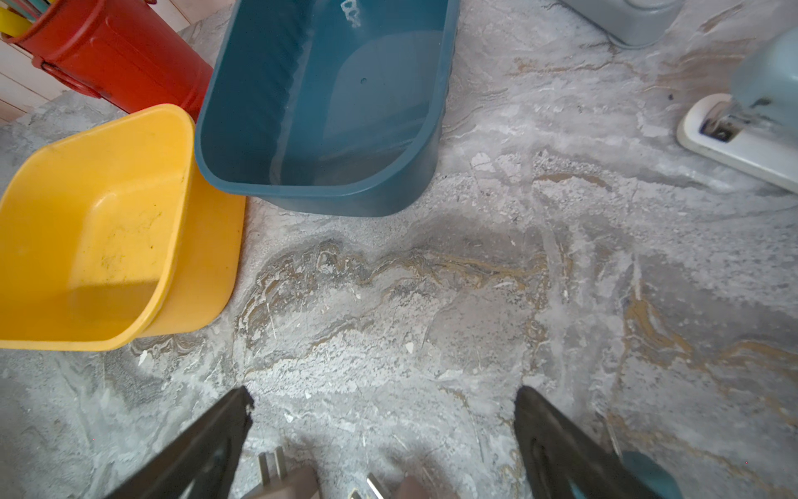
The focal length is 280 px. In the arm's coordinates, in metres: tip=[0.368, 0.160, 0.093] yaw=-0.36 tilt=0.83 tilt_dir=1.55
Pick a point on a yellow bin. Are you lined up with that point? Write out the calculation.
Yellow bin: at (120, 233)
Going straight down, the gripper lands at: (432, 379)
Error right in the image ≈ -0.326 m
Error up in the image ≈ 0.119 m
Image right, in the arm's axes = (cos(yaw), sin(yaw)) = (cos(-0.36), sin(-0.36)) = (0.936, -0.352)
Image up, in the arm's axes = (-sin(yaw), cos(yaw)) = (0.352, 0.936)
Move = error right × image right + error up × image up = -0.326 × (0.936, -0.352) + 0.119 × (0.352, 0.936) = (-0.263, 0.226) m
Target = tip + move = (0.368, 0.160) + (-0.263, 0.226) = (0.105, 0.386) m
Length of the move = √((-0.263)² + 0.226²) = 0.347 m
Lined up (within 0.02 m)? 0.347 ≥ 0.02, so no
